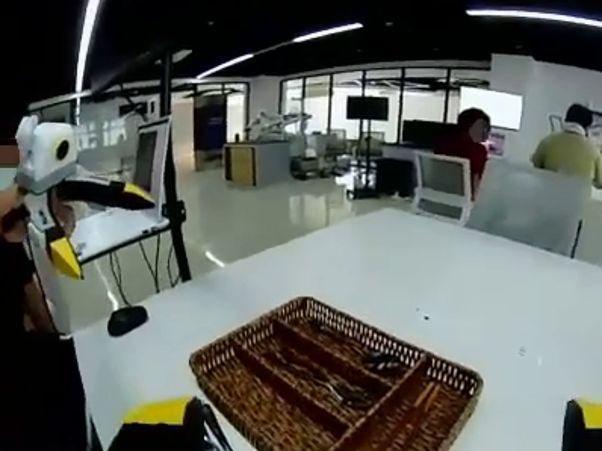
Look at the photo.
farther item, point (233,161) vs point (277,426) = point (233,161)
lens-to-point (421,385) distance (cm) = 39.3
measured distance point (421,385) to point (233,161) (cm) = 565.8
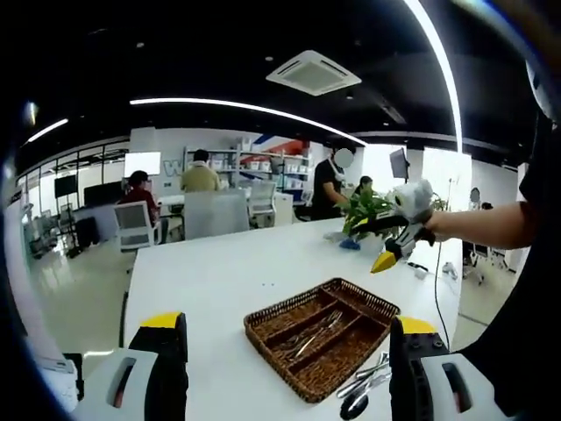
farther item, the green plant at pixel (364,210) vs the brown wicker tray at pixel (263,317) = green plant
lens-to-point (354,197) distance (cm) = 89.8
measured distance the brown wicker tray at pixel (263,317) to point (161,227) (cm) = 219.8
